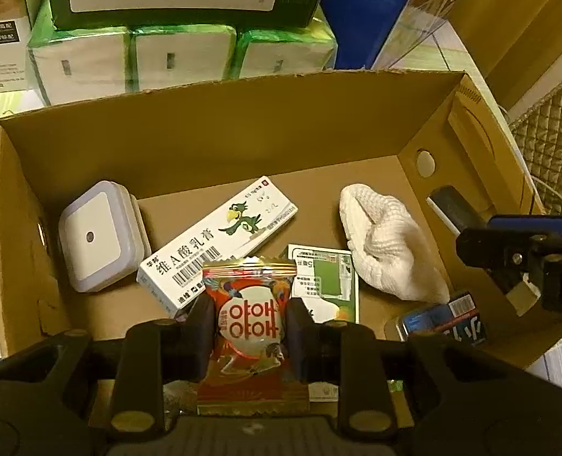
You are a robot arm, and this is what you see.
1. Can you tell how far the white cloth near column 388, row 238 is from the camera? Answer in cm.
27.6 centimeters.
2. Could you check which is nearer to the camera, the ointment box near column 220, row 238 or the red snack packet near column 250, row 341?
The red snack packet.
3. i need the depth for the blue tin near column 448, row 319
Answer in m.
0.307 meters.
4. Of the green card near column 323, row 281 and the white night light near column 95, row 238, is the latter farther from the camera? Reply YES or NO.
NO.
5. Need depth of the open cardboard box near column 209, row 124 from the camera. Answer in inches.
9.8 inches.
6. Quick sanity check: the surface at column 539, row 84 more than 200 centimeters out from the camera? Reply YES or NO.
NO.
